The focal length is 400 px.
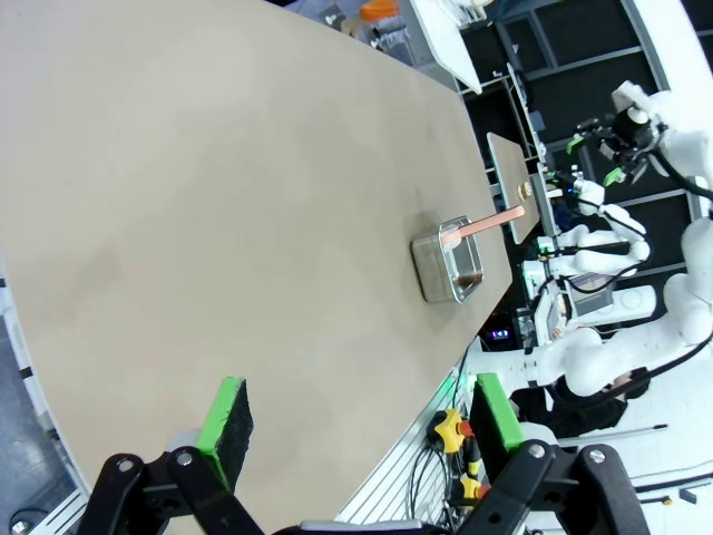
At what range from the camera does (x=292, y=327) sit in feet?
1.251

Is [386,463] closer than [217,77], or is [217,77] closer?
[217,77]

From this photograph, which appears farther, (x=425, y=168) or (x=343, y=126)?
(x=425, y=168)

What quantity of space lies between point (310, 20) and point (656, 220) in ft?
15.992

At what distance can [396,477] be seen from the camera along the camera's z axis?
2.417 feet

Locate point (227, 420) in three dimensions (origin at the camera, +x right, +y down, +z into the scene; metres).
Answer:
(-0.039, 0.045, 0.115)

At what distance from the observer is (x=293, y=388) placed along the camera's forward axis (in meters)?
0.364

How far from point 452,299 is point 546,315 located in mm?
1935

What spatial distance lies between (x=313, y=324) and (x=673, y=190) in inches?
197.94

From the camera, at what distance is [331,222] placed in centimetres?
46.6

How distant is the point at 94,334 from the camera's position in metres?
0.224

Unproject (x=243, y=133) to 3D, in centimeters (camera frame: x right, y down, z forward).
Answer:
(-11.0, -13.8, 37.1)

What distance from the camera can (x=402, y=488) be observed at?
745 mm

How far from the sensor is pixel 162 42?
0.976ft

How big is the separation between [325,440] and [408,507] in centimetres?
50.1

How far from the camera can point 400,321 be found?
0.554m

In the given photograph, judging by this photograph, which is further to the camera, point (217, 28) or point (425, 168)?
point (425, 168)

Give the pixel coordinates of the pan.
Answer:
[450,262]
